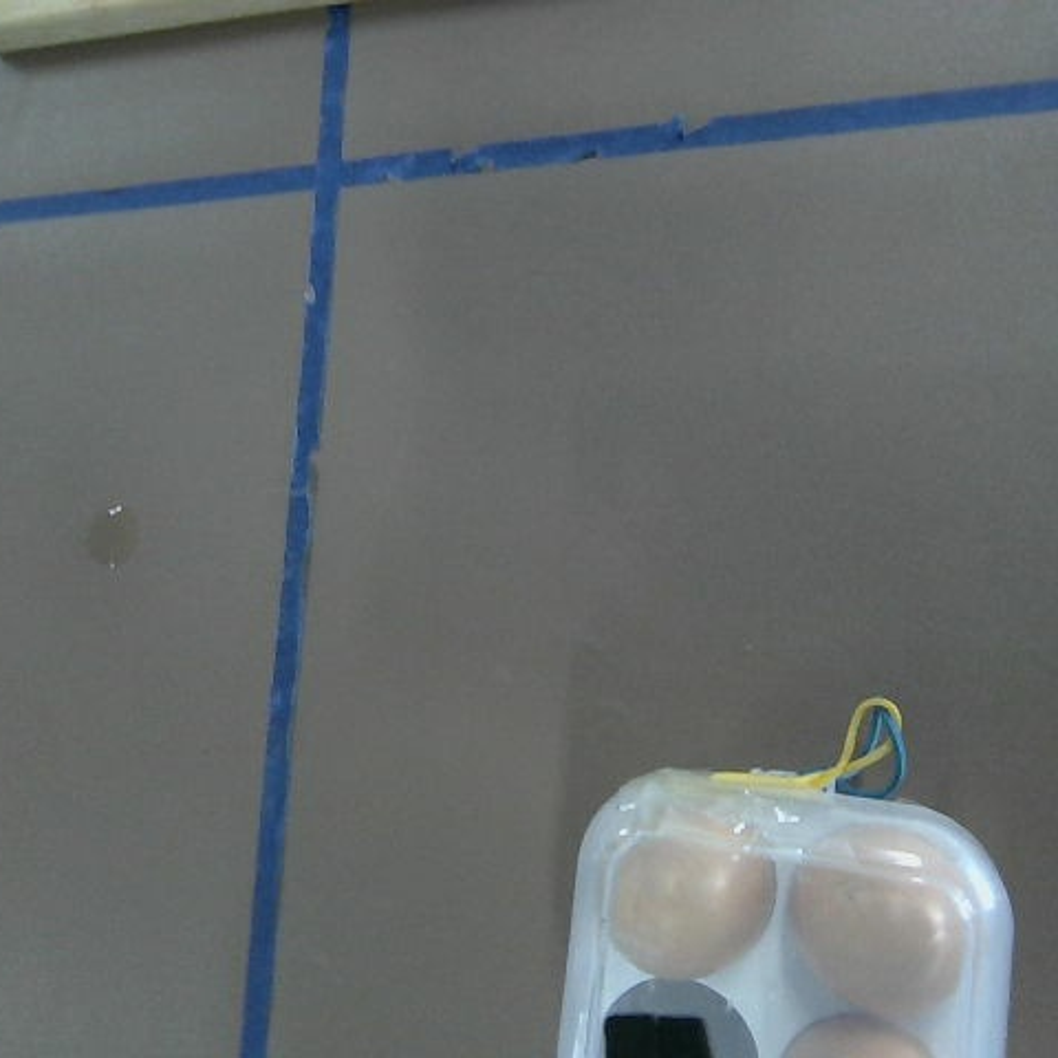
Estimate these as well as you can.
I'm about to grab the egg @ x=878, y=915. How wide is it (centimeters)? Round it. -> ~4 cm.
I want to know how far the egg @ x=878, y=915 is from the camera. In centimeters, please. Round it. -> ~24 cm.
